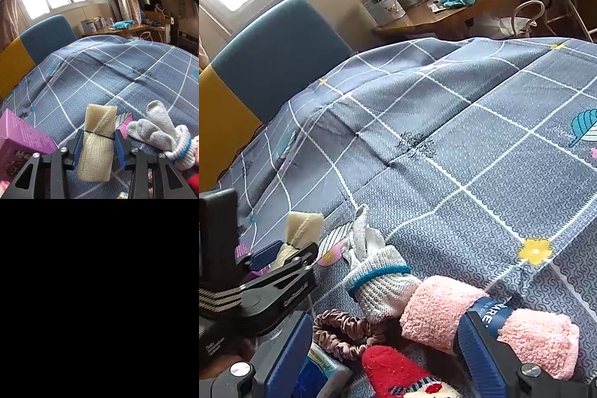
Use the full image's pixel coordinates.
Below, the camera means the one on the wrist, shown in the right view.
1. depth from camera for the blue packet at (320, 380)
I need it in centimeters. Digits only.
18.3
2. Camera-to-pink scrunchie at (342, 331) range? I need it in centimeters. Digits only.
21.4
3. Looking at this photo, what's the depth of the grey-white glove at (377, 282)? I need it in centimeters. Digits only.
20.3
